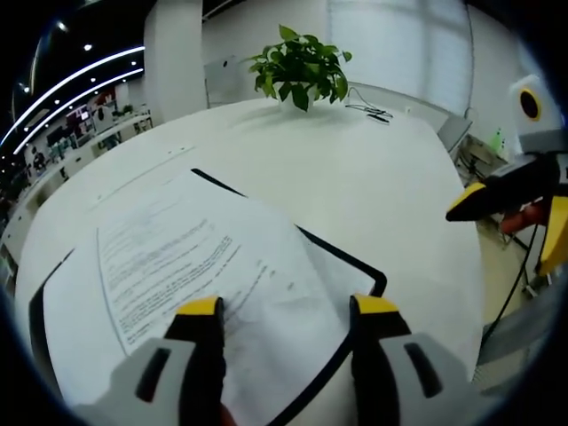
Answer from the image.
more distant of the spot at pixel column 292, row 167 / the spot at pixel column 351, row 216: spot at pixel column 292, row 167
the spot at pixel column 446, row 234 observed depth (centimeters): 17.6
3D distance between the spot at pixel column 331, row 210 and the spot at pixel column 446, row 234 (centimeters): 16.4
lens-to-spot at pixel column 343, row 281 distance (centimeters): 13.2
